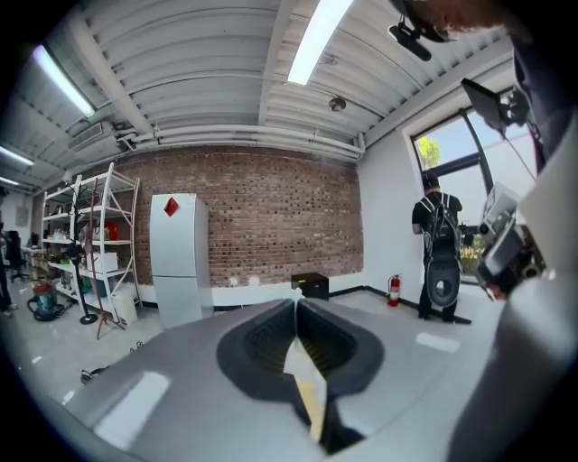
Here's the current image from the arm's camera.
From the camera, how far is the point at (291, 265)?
approximately 2.02 m
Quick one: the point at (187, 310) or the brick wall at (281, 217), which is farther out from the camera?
the brick wall at (281, 217)
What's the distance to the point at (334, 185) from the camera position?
approximately 2.31 m
